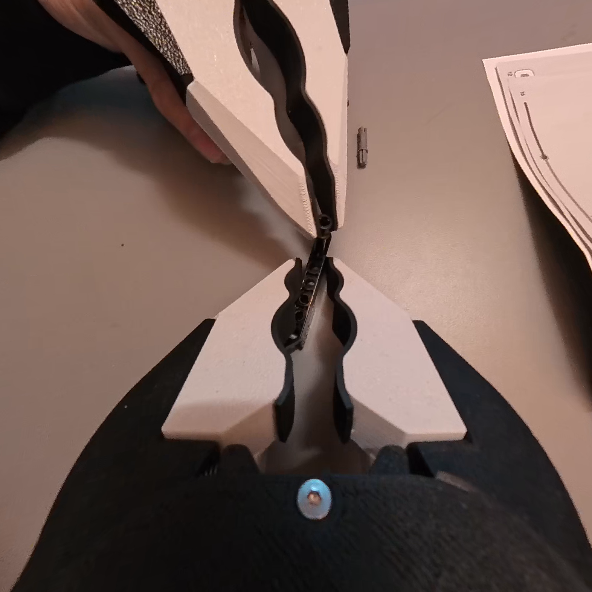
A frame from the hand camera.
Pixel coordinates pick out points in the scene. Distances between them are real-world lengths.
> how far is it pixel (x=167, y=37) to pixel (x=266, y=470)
16.2cm or so.
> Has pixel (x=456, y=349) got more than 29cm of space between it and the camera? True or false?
false
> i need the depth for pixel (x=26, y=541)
Its depth is about 14.5cm.
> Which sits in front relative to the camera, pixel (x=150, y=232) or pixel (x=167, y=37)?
Pretty sure it's pixel (x=167, y=37).
